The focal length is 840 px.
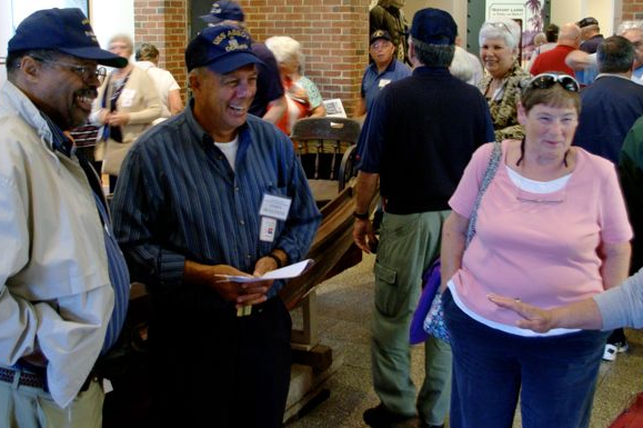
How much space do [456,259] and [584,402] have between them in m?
0.55

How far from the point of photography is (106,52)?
6.47 feet

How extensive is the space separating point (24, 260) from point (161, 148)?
660 millimetres

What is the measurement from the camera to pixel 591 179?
2407 millimetres

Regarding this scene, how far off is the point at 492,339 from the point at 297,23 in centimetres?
694

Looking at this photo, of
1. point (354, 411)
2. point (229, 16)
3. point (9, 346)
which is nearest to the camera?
point (9, 346)

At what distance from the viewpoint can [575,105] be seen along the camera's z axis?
238 cm

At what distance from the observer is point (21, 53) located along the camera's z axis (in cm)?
190

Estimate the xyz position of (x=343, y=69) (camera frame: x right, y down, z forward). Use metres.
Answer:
(0.23, -1.52, 8.79)

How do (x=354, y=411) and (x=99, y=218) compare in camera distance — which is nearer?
(x=99, y=218)

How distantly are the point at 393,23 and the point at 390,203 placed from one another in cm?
535

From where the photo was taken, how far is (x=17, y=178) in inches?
69.9

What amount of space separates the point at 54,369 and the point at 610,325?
4.14 ft

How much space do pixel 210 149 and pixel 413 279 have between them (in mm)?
1430

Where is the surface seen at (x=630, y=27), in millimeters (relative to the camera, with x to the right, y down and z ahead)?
(2080, -1258, 5639)

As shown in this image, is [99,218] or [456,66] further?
[456,66]

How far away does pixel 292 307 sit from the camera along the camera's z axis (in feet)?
11.8

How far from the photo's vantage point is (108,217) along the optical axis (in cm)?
212

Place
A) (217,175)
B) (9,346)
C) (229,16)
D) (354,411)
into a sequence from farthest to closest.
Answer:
(354,411) > (229,16) > (217,175) > (9,346)

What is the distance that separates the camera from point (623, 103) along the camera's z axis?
4.08m

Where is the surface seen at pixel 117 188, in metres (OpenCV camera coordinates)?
(-0.57, -0.07, 2.37)

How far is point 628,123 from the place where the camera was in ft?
13.4

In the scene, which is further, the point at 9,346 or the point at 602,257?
the point at 602,257
